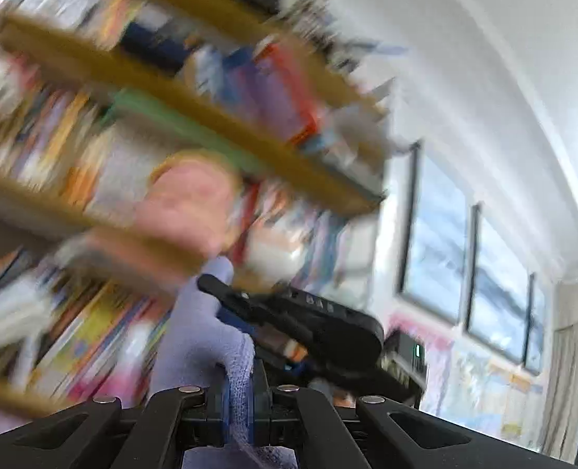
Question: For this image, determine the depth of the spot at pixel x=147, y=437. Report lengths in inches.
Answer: I'd estimate 2.7 in.

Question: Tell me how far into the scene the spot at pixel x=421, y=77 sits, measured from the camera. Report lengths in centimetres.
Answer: Maybe 149.5 cm.

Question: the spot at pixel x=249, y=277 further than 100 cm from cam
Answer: no

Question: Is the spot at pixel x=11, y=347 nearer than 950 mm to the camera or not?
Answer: yes

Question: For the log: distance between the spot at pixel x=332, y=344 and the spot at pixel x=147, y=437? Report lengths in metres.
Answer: Around 0.211 m, point to point.

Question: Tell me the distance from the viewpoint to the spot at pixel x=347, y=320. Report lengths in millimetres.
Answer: I'd estimate 261 mm.

